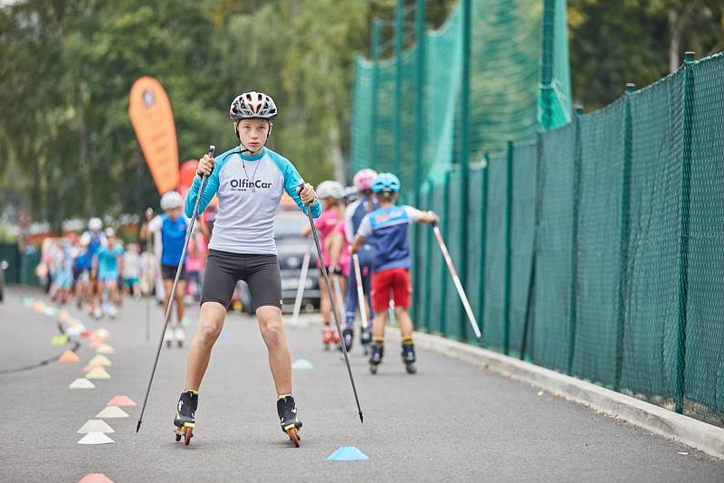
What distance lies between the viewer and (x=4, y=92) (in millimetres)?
53906

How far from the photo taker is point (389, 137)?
38938 mm

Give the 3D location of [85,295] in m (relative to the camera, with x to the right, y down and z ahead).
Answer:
(-6.66, 1.30, 34.09)

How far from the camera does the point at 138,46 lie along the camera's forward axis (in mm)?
52500

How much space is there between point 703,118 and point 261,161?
9.16 ft

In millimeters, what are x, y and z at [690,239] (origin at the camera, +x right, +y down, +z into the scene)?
(2093, -14, 9023)

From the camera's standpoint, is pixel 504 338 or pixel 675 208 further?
pixel 504 338

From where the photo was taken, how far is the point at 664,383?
31.2 ft

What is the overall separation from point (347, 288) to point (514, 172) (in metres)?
2.56

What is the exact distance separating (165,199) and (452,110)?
679 centimetres

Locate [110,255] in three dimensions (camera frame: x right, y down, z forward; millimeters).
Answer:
(-4649, 260, 26188)

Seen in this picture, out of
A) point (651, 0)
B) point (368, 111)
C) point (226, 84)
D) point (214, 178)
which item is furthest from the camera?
point (226, 84)

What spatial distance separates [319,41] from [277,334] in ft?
152

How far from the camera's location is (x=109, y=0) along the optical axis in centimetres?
5394

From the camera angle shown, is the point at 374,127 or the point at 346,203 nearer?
the point at 346,203

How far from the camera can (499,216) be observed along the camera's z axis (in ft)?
51.5

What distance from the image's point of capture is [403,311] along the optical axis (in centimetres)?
1321

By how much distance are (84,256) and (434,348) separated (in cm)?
1322

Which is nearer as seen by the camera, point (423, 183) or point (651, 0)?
point (423, 183)

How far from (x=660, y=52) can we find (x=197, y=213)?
1419 inches

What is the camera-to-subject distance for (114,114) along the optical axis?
170 feet

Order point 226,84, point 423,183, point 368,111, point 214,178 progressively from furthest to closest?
point 226,84, point 368,111, point 423,183, point 214,178

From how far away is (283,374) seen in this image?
844 centimetres
